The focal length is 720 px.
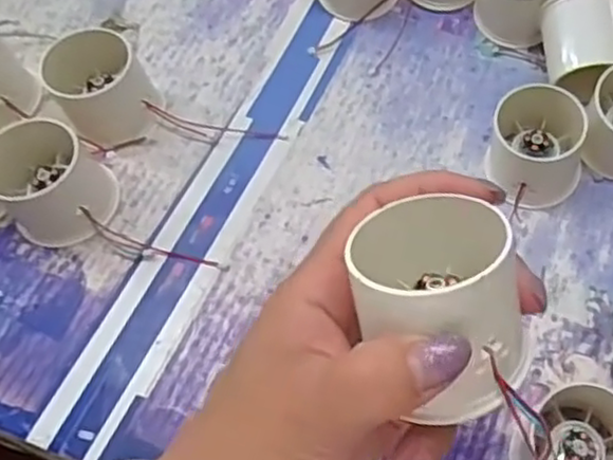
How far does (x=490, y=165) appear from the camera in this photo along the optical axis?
0.42m

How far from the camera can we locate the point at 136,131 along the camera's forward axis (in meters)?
0.46

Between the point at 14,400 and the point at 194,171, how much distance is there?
0.495 ft

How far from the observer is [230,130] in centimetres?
46.1

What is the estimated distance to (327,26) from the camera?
48.2 cm

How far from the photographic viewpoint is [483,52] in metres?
0.45

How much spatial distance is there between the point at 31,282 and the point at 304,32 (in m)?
0.22

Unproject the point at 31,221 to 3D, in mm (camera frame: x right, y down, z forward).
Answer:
(-151, -6, 449)

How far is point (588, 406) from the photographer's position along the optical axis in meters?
0.34

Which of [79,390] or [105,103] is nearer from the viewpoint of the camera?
[79,390]

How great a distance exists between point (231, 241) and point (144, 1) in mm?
200

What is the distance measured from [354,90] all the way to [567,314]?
0.19m

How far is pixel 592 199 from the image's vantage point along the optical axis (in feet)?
1.31

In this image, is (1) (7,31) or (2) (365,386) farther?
(1) (7,31)

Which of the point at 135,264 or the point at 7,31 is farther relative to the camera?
the point at 7,31

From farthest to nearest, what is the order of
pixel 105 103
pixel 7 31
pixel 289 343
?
1. pixel 7 31
2. pixel 105 103
3. pixel 289 343

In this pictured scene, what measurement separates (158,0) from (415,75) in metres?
0.19

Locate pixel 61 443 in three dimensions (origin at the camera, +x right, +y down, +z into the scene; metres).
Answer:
(-0.115, 0.104, 0.391)

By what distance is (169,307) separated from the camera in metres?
0.42

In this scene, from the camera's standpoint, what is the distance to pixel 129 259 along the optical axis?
1.424ft

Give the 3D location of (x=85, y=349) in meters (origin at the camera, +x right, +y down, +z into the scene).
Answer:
(-0.112, 0.062, 0.413)

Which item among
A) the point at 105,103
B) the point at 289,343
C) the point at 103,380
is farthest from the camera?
the point at 105,103

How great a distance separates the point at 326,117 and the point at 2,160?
0.18 m
